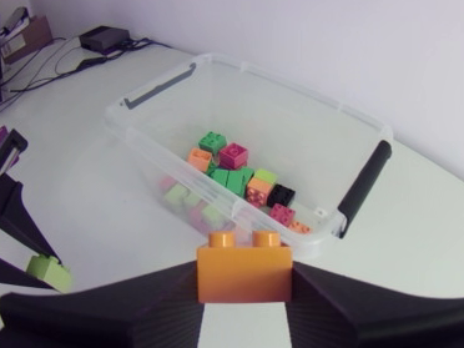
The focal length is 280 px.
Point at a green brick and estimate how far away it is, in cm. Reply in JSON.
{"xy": [212, 142], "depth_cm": 43.0}
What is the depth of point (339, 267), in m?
0.361
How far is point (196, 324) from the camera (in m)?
0.087
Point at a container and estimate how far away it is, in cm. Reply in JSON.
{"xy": [317, 142], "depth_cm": 34.3}
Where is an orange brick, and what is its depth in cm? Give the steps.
Pixel: (242, 273)
Edge pixels: (197, 266), (292, 266)
Size in the image = 292 − 197 = 95 px
Physical size ≈ 3.2 cm
Distance = focal length × physical size ÷ size in the image = 280 × 3.2 ÷ 95 = 9.4 cm
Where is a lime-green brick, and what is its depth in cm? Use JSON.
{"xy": [45, 268], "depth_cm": 17.8}
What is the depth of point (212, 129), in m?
0.452
